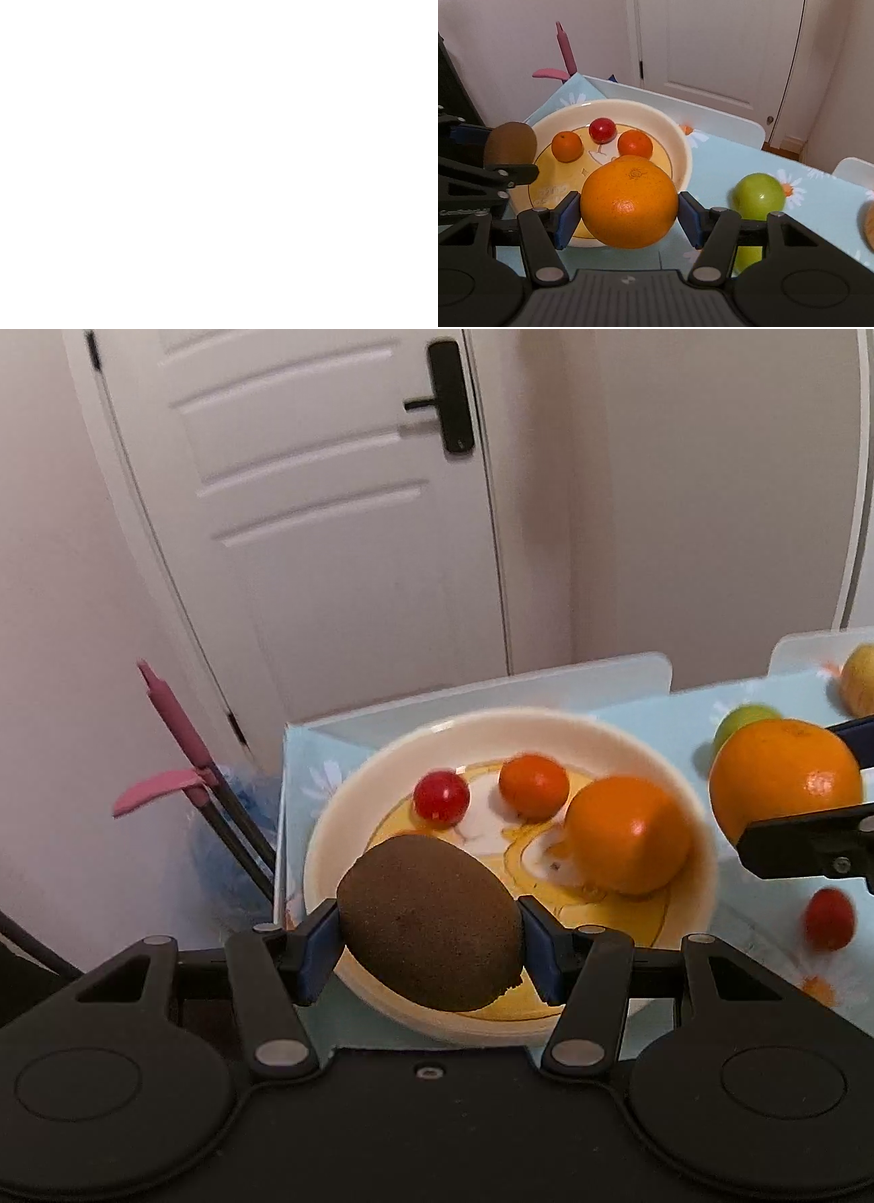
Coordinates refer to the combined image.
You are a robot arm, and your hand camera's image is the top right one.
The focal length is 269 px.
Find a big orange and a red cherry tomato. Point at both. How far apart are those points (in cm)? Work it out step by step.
Big orange: pixel (629, 202), depth ≈ 11.8 cm
Red cherry tomato: pixel (602, 130), depth ≈ 31.9 cm
Difference across the image ≈ 4.6 cm
Depth difference = 31.9 − 11.8 = 20.1 cm
Distance = √(difference across the image² + depth difference²) = √(4.6² + 20.1²) = 20.6 cm
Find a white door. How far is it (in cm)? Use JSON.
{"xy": [713, 2], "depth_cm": 100.4}
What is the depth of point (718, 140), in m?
0.322
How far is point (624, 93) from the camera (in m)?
0.368
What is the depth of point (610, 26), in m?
1.196
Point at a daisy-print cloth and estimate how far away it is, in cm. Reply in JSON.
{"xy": [832, 200], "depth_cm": 23.6}
